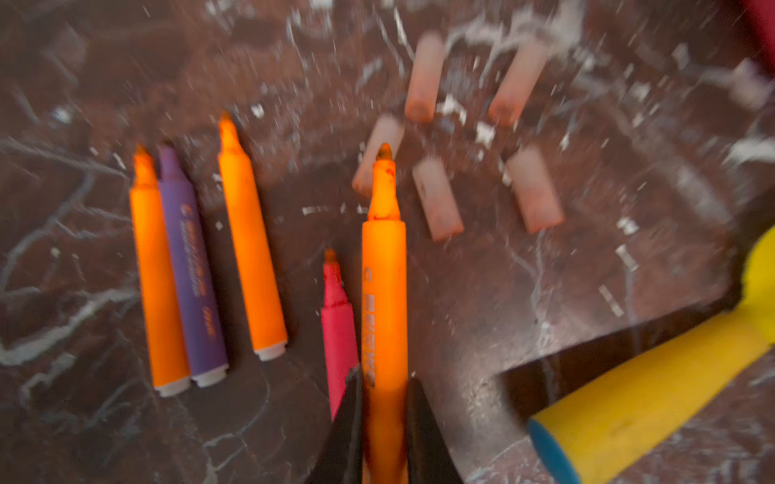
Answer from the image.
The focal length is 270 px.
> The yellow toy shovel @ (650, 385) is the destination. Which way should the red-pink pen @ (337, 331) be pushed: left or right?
right
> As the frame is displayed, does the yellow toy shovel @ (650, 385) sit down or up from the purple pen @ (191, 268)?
down
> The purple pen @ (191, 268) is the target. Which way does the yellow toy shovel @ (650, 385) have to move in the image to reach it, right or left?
left
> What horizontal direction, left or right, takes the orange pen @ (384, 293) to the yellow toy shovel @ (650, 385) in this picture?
right
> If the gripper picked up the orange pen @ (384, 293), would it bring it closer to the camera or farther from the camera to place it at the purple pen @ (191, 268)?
farther
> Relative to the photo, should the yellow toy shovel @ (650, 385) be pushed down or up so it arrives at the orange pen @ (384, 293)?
up
